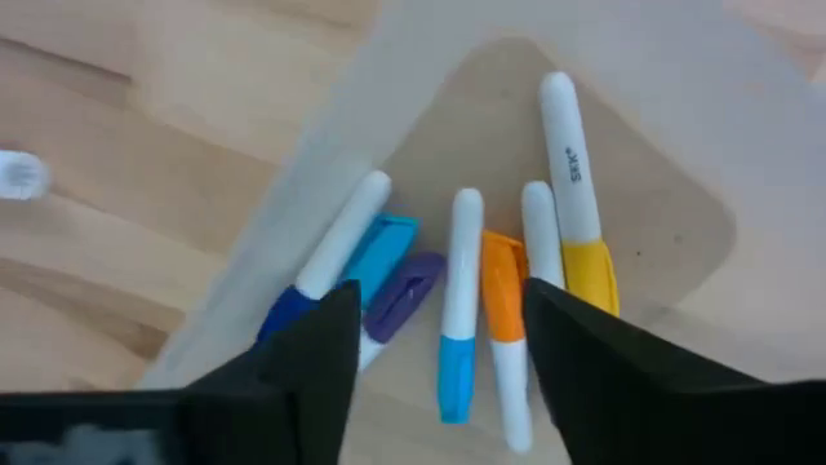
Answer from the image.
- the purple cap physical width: 1.4 centimeters.
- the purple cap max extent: 3.7 centimeters.
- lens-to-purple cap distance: 14.2 centimeters.
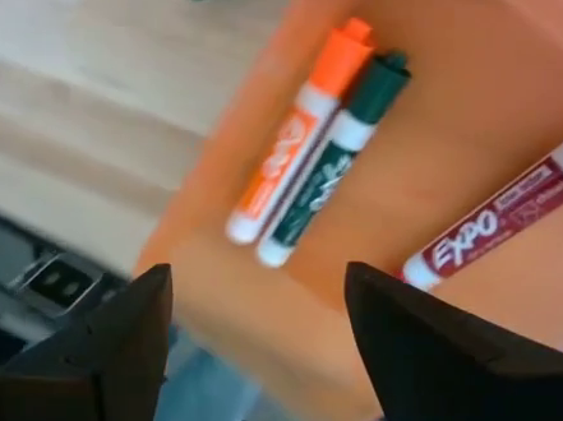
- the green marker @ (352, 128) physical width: 1.5 centimeters.
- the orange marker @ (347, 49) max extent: 11.5 centimeters.
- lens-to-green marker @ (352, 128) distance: 17.0 centimeters.
